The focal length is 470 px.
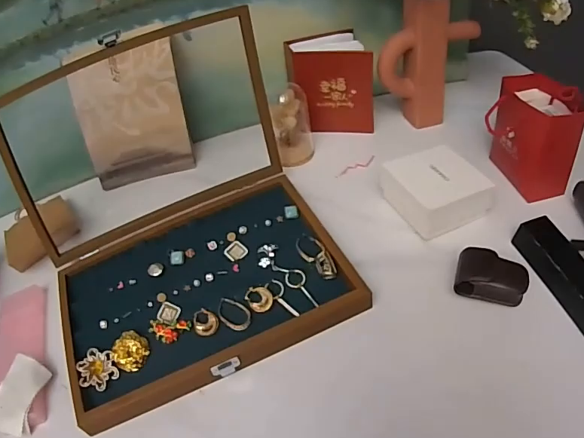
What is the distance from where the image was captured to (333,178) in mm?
669

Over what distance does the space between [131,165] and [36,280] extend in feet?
0.777

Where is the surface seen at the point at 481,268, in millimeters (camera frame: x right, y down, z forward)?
(202, 51, 468)

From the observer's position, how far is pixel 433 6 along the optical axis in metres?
0.612

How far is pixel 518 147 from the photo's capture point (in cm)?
56.5

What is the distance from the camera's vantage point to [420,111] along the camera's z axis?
2.353ft

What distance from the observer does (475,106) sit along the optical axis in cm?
76.9

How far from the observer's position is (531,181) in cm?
57.5

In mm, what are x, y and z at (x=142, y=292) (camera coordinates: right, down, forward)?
(-183, 83, 538)

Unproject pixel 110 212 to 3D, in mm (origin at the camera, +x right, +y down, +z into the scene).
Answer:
(-278, -15, 673)

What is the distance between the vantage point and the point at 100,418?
427mm

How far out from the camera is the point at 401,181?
568 mm

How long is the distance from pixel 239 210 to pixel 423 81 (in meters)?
0.345

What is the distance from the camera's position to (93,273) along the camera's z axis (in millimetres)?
571

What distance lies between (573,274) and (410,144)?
1.101 feet

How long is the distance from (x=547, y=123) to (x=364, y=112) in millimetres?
289
